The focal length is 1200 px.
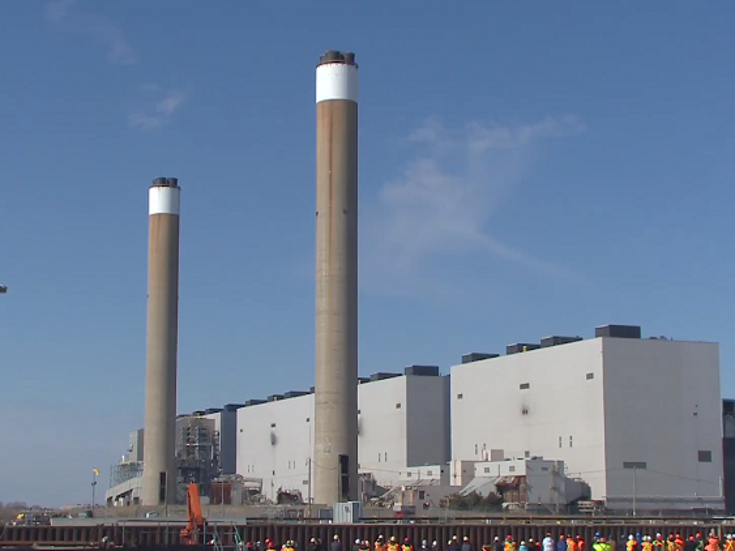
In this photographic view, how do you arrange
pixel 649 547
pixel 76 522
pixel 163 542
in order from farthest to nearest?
pixel 76 522, pixel 163 542, pixel 649 547

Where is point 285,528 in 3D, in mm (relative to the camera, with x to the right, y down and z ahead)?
(-4297, 13194, 62842)

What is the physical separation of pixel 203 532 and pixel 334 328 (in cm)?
2166

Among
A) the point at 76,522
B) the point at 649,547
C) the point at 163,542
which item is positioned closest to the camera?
the point at 649,547

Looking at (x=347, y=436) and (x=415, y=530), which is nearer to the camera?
(x=415, y=530)

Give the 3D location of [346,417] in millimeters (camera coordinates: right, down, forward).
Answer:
(-1368, 9260, 78679)

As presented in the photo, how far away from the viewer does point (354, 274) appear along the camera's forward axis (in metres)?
79.6

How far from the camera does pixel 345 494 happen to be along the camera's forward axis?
78740 mm

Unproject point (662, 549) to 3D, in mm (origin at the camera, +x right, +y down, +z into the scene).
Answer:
(13161, 12204, 53828)

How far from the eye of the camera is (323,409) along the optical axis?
78729 mm

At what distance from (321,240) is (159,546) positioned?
2908 centimetres

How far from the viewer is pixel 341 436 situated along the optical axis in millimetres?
78363

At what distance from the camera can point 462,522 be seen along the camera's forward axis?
232 feet

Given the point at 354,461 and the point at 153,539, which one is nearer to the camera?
the point at 153,539

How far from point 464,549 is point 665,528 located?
28.5 metres

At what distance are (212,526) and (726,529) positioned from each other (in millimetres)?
29199

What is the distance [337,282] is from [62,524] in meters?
22.9

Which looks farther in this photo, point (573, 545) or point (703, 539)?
point (703, 539)

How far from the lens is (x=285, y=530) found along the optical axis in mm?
62748

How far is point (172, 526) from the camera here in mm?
64229

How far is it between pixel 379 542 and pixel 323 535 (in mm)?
18524

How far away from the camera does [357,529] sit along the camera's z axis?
213 feet

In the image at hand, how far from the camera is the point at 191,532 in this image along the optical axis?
59.6 meters
